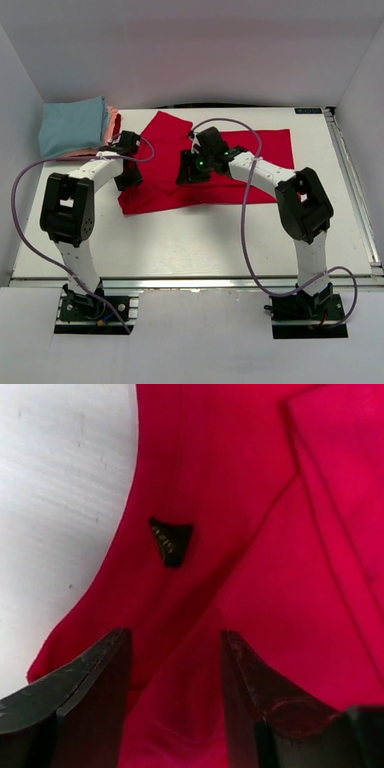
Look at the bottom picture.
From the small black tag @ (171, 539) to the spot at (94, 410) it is 0.049 m.
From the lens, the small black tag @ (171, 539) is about 0.151 m away.
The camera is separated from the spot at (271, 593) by 0.163 m.
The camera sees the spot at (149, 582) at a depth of 0.161 m.
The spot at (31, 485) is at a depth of 0.152 m.
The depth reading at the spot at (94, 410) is 0.142 m.
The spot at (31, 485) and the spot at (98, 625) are 0.057 m apart.
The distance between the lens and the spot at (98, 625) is 0.168 m.
